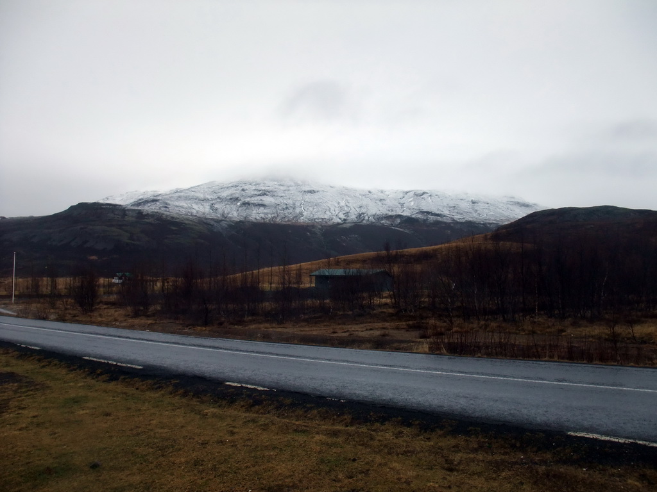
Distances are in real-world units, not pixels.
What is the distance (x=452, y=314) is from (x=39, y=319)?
33555mm

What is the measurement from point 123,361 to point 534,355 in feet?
45.9

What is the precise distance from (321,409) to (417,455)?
281cm

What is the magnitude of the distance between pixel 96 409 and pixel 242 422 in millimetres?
3491

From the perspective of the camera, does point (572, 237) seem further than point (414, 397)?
Yes

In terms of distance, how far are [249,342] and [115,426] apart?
448 inches

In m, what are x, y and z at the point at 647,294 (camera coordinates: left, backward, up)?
(-28.44, -40.47, -4.32)

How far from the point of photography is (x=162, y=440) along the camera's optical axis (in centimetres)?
775

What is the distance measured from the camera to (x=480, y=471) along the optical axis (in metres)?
6.34

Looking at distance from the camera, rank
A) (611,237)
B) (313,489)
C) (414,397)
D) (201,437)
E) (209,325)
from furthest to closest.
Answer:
(611,237)
(209,325)
(414,397)
(201,437)
(313,489)

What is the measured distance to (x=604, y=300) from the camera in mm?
40125

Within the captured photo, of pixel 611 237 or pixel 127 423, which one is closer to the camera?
pixel 127 423

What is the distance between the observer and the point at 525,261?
4366 cm

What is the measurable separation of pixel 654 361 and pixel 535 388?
22.1 ft

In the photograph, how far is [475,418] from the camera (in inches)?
335

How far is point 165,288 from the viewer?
57938 millimetres

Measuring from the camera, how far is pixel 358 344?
19.3 metres

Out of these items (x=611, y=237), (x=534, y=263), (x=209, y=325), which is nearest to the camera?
(x=209, y=325)

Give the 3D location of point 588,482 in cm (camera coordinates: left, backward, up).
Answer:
(-338, -591, -309)

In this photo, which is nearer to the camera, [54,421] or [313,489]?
[313,489]

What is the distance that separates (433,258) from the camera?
260ft

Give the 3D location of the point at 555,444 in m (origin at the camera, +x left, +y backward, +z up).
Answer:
(-3.59, -7.16, -3.14)

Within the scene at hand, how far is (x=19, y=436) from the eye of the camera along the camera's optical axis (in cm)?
805
